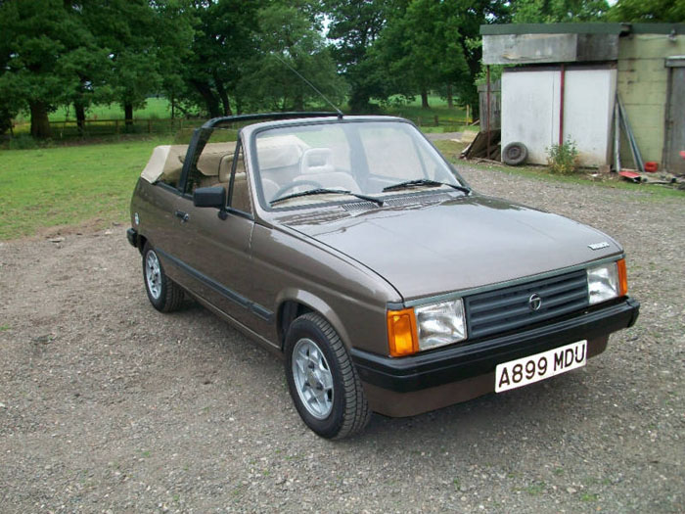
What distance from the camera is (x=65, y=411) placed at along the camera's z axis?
4.21m

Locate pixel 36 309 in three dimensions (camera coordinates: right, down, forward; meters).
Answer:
(-2.93, 0.51, 6.29)

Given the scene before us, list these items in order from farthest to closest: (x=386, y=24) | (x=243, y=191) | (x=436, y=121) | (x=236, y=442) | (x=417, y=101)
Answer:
1. (x=417, y=101)
2. (x=386, y=24)
3. (x=436, y=121)
4. (x=243, y=191)
5. (x=236, y=442)

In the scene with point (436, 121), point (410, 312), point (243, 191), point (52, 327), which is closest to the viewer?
point (410, 312)

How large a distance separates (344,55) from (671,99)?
51708mm

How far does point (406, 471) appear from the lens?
336cm

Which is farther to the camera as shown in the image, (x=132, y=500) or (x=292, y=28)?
(x=292, y=28)

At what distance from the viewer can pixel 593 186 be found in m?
13.1

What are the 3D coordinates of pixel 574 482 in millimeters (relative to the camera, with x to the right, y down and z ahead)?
(1126, 1090, 3178)

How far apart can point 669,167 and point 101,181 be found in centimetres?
1303

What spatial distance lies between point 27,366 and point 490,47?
14.1 metres

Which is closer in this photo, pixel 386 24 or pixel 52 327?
pixel 52 327

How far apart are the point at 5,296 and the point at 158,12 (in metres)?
32.3

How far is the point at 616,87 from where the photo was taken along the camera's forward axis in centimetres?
1473

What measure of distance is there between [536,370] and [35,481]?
8.76ft

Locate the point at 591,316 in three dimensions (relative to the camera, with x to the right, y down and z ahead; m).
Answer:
(1.36, 0.33, 3.57)

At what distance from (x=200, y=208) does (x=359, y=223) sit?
1498 mm

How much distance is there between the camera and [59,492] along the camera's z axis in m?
3.30

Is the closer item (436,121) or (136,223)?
(136,223)

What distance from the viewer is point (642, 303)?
18.6 feet

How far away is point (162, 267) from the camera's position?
230 inches

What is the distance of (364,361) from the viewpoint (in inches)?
126

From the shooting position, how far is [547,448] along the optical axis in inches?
137
